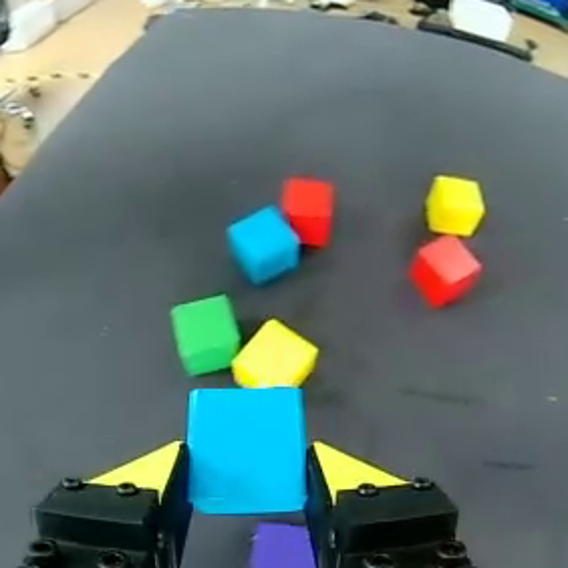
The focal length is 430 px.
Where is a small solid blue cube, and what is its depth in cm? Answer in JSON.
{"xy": [244, 450], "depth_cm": 9.9}
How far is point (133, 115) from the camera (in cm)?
37.1
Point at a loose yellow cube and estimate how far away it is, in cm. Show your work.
Position in the image: (274, 355)
Edge pixels: (246, 344), (303, 383)
Size in the image = sqrt((303 - 246)^2 + (383 - 344)^2) = 69 px
Actual size ≈ 3.5 cm
Distance = focal length * actual size / size in the image = 430 * 3.5 / 69 = 21.8 cm
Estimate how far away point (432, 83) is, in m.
0.399
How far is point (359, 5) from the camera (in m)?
2.192
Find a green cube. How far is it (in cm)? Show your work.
Position in the image: (206, 333)
Edge pixels: (199, 301), (216, 372)
Size in the image = sqrt((216 - 199)^2 + (372 - 301)^2) = 73 px
Actual size ≈ 4.0 cm
Distance = focal length * actual size / size in the image = 430 * 4.0 / 73 = 23.6 cm
